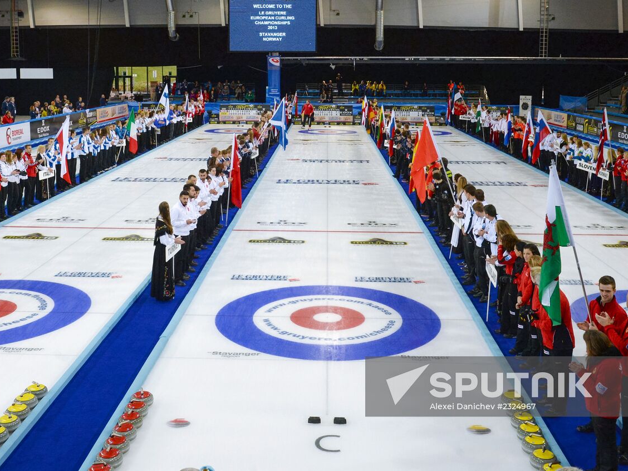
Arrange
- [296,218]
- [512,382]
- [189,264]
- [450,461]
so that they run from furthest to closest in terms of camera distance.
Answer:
[296,218]
[189,264]
[512,382]
[450,461]

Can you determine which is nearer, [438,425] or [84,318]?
[438,425]

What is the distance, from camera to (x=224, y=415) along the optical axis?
7.85 metres

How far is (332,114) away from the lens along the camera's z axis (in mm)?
45829

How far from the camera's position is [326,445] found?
23.6 feet

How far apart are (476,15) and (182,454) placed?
43904 mm

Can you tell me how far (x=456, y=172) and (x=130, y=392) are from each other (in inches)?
760

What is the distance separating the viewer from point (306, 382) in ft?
28.5

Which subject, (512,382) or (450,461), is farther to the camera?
(512,382)

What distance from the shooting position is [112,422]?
24.8 feet

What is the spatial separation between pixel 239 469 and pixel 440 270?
7.77m

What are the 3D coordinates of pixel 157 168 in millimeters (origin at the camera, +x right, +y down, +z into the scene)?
(-5589, -2395, 25713)

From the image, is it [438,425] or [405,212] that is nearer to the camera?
[438,425]

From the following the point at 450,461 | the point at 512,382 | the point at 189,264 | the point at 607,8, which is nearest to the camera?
the point at 450,461

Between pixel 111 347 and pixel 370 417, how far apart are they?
4.05 m

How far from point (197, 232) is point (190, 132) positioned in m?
25.1

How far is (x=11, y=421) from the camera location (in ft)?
24.3

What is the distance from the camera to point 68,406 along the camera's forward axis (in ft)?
26.7

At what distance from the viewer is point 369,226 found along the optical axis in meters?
17.3

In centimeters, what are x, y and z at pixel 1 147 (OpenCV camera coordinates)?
(-1096, -308, 2548)

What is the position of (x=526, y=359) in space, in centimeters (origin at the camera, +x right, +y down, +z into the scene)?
(271, 158, 902)

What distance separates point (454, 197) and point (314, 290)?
3.83m

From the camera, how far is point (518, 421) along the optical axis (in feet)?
24.6
